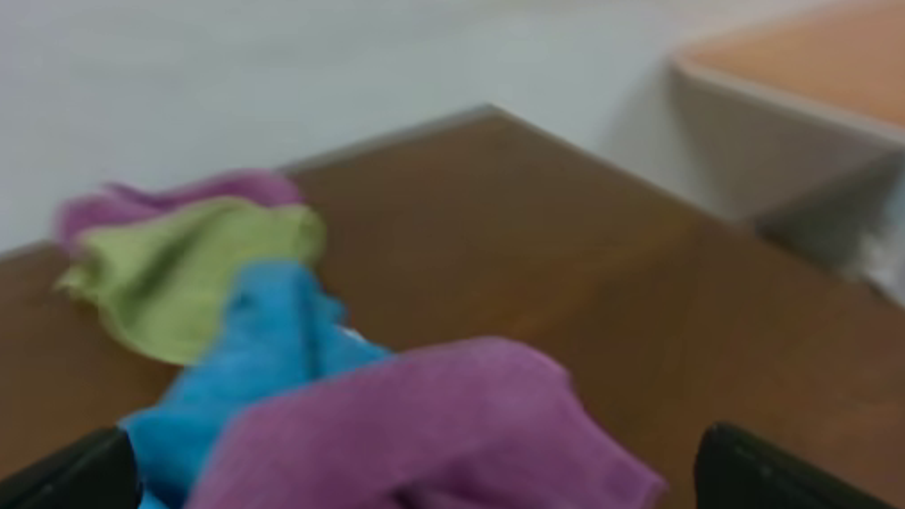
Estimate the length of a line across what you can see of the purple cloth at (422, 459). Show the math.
Physical size ≈ 23.0 cm
Edge pixels: (209, 459), (636, 459)
Size in the image = 636 - 209 = 427 px
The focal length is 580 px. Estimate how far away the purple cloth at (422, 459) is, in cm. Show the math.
Depth = focal length * physical size / size in the image = 580 * 23.0 / 427 = 31.2 cm
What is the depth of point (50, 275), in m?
0.504
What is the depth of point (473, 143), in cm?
67.8
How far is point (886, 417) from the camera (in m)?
0.349
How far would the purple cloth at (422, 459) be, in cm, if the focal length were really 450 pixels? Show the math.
Depth = focal length * physical size / size in the image = 450 * 23.0 / 427 = 24.2 cm
